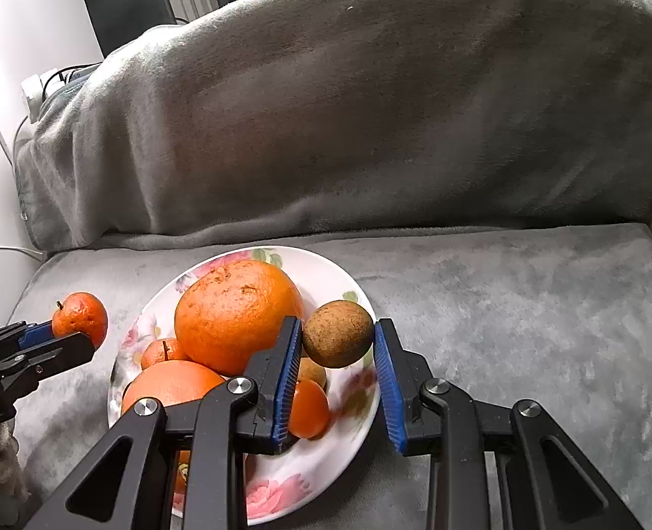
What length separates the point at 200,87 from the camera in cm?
18.0

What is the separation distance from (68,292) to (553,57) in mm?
542

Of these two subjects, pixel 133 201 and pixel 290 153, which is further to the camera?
pixel 133 201

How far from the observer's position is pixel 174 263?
0.933 ft

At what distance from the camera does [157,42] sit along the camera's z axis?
166 mm

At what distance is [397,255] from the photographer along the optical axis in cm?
22.2

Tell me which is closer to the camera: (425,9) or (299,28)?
(425,9)

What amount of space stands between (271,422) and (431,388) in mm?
44

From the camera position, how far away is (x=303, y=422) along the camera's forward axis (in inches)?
5.04

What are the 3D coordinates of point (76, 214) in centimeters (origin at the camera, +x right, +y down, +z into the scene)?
(-32.8, -5.9, 30.7)

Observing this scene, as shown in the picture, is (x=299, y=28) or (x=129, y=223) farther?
(x=129, y=223)

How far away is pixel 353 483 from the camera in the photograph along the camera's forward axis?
0.410ft

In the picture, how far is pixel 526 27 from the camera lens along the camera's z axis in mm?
110

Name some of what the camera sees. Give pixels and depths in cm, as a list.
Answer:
- grey blanket (357,106): 17.9 cm
- round brown fruit (338,341): 11.3 cm
- flowered plate (342,283): 17.8 cm
- cushion (534,323): 15.3 cm

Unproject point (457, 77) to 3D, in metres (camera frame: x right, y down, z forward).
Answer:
(0.078, -0.110, 0.148)

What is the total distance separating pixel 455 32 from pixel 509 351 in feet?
0.603

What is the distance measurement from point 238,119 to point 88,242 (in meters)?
0.332

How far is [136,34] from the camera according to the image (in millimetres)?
588
